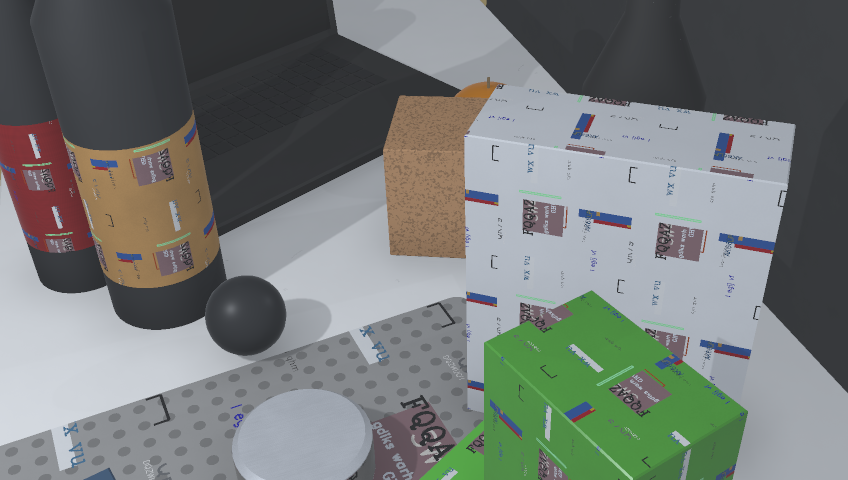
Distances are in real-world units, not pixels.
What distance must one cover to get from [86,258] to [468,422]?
12.82 inches

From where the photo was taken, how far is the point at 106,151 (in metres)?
0.632

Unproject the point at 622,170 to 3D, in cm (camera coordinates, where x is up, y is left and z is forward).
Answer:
(3.6, -10.2, 50.0)

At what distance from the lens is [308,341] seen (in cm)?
70.7

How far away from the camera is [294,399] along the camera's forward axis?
2.004 ft

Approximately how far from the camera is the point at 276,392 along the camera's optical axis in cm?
66.6

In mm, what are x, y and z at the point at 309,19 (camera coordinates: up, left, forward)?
(244, 127, 1077)

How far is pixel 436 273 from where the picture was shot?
2.512ft

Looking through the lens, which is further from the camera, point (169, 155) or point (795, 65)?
point (795, 65)

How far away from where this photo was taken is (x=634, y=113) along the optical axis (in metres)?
0.534

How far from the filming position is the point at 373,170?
89.2cm

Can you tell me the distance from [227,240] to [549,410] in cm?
44.6

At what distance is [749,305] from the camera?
52.0 cm

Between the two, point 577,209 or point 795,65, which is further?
point 795,65

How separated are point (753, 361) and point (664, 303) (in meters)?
0.172

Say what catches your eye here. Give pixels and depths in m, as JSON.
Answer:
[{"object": "ball", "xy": [245, 315], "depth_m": 0.661}]

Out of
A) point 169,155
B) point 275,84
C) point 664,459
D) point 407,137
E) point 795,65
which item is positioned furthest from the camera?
point 275,84

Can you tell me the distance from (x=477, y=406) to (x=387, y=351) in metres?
0.087
